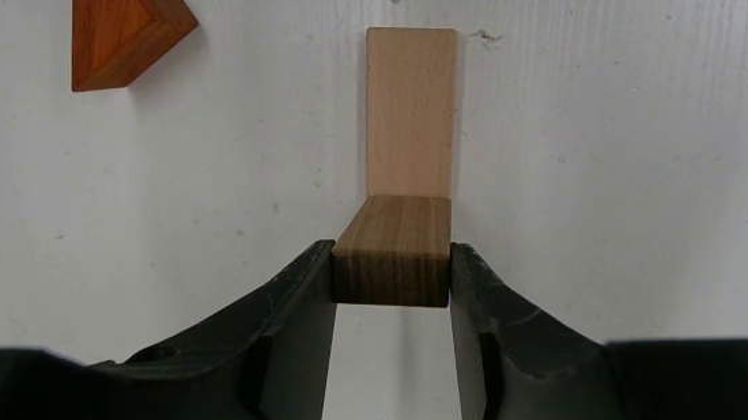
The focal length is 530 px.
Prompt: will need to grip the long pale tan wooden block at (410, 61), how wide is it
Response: Around 0.030 metres.

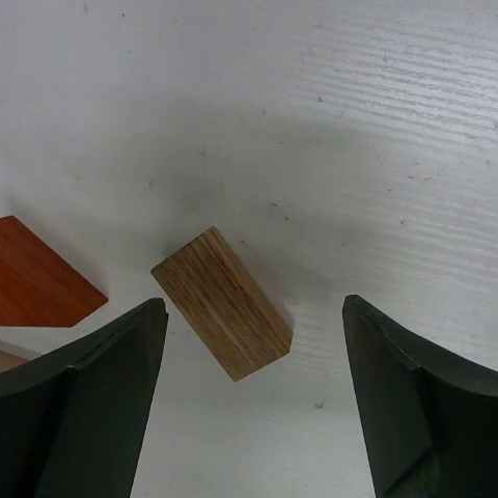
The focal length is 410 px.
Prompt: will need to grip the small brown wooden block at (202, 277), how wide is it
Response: Around 0.032 metres.

